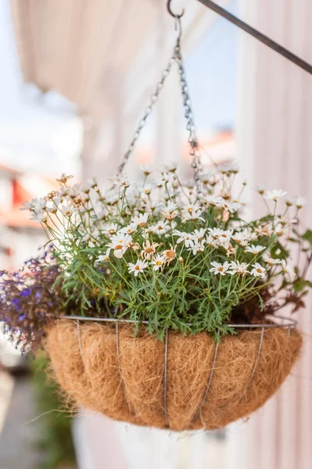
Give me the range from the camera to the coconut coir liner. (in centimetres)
approximately 94.4 centimeters

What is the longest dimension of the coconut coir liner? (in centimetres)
approximately 28.1 centimeters

